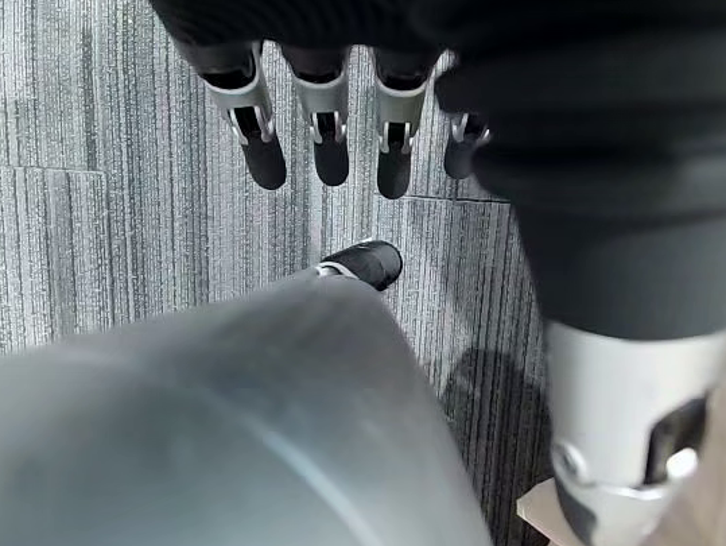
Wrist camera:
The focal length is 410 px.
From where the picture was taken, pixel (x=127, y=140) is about 543 mm away.
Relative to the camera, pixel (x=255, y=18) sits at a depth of 74 mm.
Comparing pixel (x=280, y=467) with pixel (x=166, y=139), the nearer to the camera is pixel (x=280, y=467).
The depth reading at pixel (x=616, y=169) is 48 mm.
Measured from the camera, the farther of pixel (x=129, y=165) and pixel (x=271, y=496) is pixel (x=129, y=165).
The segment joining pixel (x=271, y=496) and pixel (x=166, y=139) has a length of 567 mm.
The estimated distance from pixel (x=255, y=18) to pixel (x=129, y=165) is 562 mm.
